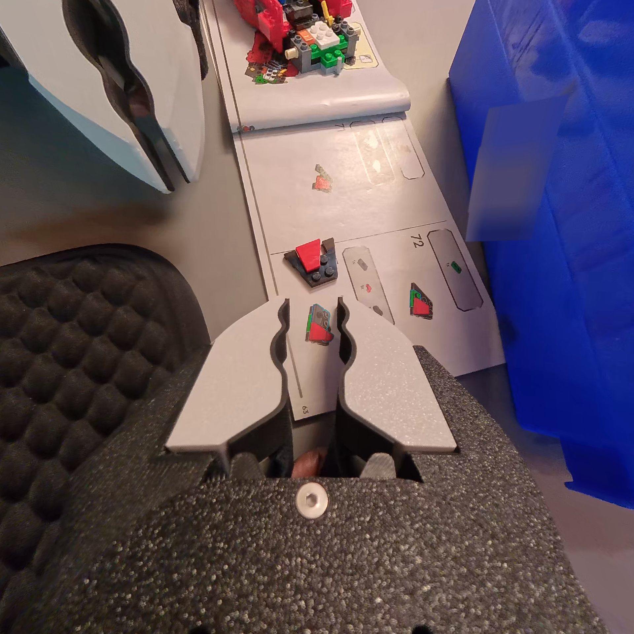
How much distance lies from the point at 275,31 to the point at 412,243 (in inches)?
7.09

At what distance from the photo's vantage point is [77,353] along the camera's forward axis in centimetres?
11.7

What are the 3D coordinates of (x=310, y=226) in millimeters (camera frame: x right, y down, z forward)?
(-4, -57, 166)

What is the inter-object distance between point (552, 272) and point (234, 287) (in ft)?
0.498

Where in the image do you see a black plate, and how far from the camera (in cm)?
(322, 275), 15.4 cm

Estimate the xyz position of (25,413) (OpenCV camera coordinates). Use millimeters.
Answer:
(-119, 40, 109)

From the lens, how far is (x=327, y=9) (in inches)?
8.00

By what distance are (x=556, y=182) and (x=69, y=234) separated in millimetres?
247

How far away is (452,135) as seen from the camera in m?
0.197

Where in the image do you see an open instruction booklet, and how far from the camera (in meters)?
(343, 205), 0.172 meters

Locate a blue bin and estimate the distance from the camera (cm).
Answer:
(566,274), 10.6 cm

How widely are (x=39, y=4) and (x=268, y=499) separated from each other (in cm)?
17.9

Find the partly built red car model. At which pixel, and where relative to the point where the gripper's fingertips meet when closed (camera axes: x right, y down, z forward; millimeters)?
(301, 34), offset (-9, -195, 47)

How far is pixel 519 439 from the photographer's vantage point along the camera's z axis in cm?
13.7

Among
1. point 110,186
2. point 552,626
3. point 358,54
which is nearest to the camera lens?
point 552,626

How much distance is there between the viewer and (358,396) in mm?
75

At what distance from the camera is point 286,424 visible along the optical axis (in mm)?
75

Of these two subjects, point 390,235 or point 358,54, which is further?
point 358,54

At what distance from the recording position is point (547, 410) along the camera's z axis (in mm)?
116

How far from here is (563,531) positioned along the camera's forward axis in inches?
5.00

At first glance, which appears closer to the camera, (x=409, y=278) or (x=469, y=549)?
(x=469, y=549)
